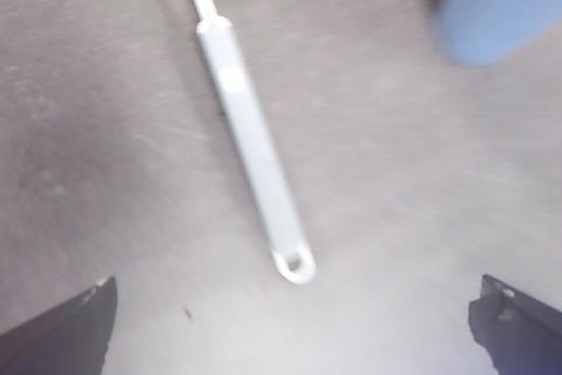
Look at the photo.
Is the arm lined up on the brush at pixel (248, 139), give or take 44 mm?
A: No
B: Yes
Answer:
B
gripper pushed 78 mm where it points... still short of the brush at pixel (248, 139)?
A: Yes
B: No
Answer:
A
